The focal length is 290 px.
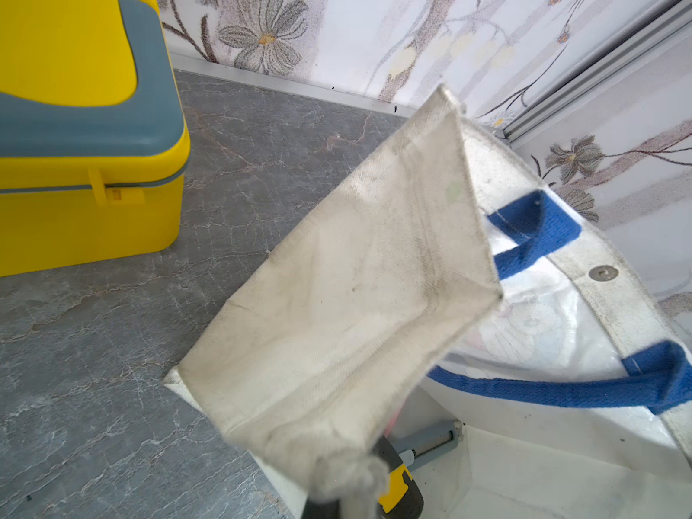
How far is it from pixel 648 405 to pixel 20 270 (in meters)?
0.374

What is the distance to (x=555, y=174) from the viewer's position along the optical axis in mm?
642

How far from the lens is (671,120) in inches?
19.59

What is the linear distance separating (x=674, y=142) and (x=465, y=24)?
42.1cm

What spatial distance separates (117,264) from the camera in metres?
0.221

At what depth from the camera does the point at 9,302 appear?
0.611 feet

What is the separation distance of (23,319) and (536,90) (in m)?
0.834

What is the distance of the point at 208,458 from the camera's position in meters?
0.229

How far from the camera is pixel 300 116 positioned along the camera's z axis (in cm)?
33.7

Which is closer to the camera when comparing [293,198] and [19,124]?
[19,124]

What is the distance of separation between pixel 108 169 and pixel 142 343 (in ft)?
0.463

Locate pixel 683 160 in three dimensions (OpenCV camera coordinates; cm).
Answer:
(57.2, -15.8, 49.5)

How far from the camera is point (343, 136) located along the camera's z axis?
363 millimetres

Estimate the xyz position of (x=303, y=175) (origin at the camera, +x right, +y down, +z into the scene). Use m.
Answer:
(-0.048, -0.089, 0.324)

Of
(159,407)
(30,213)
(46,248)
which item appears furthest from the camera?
(159,407)

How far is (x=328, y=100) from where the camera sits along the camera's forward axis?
364 mm

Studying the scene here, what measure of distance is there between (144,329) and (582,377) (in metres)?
0.295

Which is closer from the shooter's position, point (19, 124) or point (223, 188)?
point (19, 124)

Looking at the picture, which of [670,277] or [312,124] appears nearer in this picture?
[312,124]

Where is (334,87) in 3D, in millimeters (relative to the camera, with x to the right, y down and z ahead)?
(-17, -238, 423)

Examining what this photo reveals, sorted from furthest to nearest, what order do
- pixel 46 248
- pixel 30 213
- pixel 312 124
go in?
pixel 312 124
pixel 46 248
pixel 30 213

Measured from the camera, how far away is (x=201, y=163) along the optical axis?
26.8cm

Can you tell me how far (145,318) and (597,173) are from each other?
780mm
